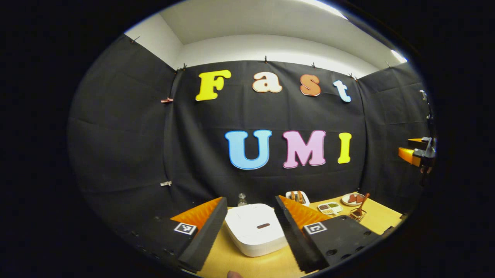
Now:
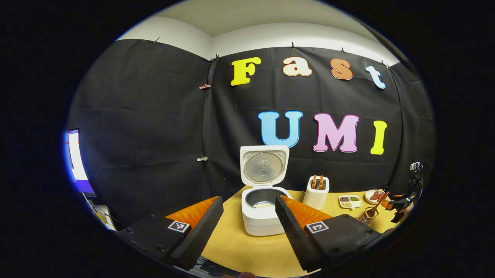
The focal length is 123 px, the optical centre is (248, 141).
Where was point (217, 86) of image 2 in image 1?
[180, 101]
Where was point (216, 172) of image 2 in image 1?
[183, 196]
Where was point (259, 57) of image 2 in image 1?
[229, 70]
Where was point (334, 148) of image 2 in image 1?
[303, 163]
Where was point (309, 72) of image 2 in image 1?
[279, 88]
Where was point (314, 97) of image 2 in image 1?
[283, 114]
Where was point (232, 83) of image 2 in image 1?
[197, 98]
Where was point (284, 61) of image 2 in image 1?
[255, 76]
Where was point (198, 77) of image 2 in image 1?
[161, 88]
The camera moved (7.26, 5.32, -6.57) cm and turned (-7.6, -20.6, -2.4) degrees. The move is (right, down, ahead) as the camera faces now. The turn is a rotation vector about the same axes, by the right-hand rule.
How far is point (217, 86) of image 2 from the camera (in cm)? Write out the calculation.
Match in image 1: (180, 101)
Lens distortion: too large to triangulate
Depth: about 98.0 cm
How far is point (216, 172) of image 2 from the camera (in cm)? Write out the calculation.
Match in image 1: (183, 196)
Lens distortion: too large to triangulate
Depth: about 105.4 cm
